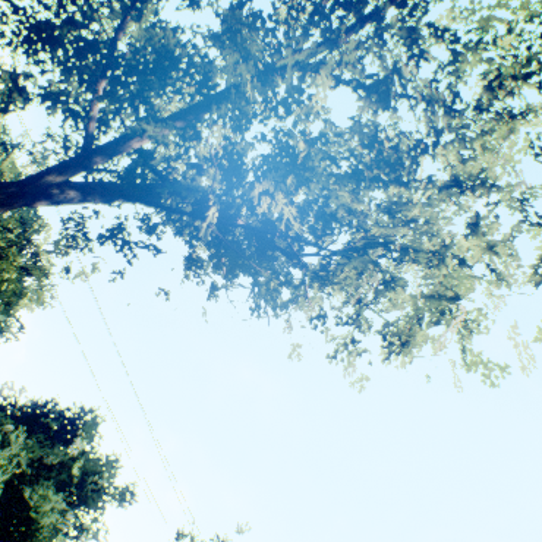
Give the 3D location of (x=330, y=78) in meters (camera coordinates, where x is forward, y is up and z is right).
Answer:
(6.43, 2.69, 0.81)

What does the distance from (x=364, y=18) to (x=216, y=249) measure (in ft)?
23.3

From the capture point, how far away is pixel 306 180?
39.8ft

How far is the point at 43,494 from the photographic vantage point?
6101cm

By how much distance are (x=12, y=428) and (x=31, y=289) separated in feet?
64.7

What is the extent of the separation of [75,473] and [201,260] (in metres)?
65.9

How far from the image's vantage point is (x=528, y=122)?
31.7ft

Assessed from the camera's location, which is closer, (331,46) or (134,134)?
(331,46)

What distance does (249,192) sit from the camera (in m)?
5.99

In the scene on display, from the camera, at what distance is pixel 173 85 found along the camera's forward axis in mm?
8044

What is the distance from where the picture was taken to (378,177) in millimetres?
7719

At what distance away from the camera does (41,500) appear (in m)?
60.6

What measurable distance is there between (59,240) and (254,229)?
941 inches

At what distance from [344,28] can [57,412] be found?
7816 cm

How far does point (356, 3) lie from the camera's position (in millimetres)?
7961

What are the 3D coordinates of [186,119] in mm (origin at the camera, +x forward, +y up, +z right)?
(8523, 2828, -1569)

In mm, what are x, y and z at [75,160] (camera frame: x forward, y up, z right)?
(7641, 1863, -3260)

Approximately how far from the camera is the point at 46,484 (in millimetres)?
66588

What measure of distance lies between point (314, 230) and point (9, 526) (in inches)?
2974
